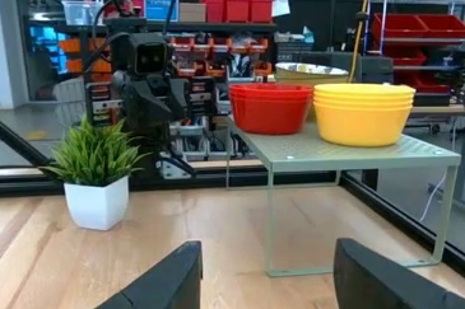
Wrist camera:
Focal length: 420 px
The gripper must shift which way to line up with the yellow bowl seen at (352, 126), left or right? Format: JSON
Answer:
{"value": "right"}
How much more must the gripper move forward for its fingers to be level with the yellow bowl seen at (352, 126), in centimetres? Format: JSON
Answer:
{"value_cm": 37.5}
